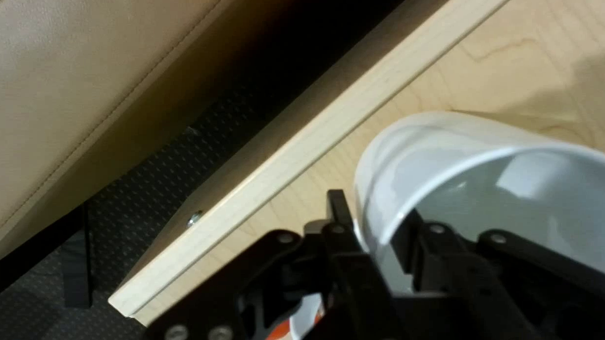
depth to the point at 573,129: 19.3 centimetres
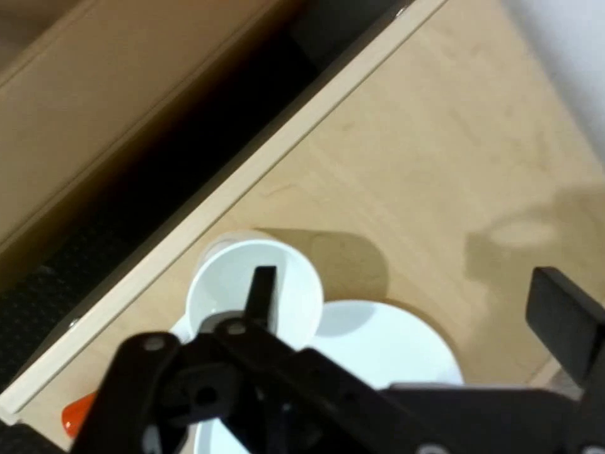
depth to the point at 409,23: 40.5 centimetres
